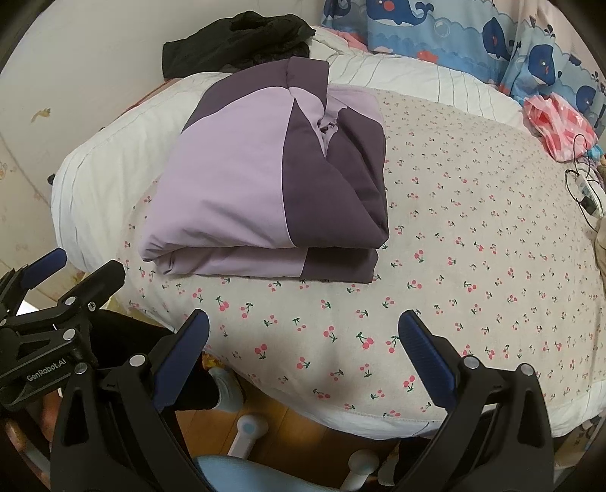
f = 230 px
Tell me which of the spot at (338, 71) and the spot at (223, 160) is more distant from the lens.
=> The spot at (338, 71), by depth.
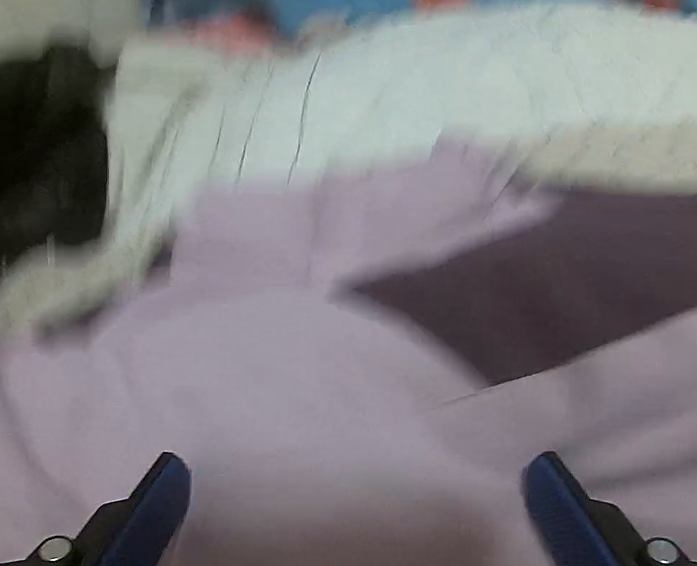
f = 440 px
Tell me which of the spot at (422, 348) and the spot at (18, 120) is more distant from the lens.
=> The spot at (18, 120), by depth.
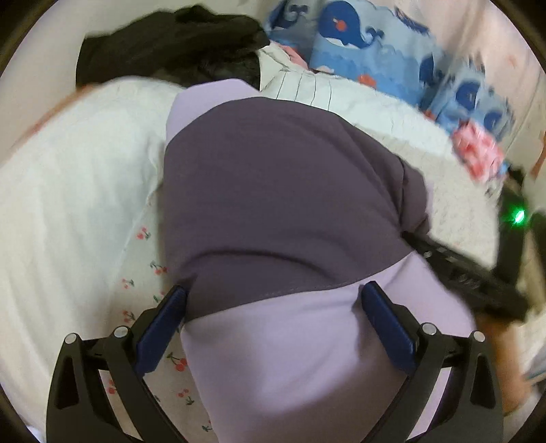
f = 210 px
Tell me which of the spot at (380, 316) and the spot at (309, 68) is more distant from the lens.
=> The spot at (309, 68), by depth.
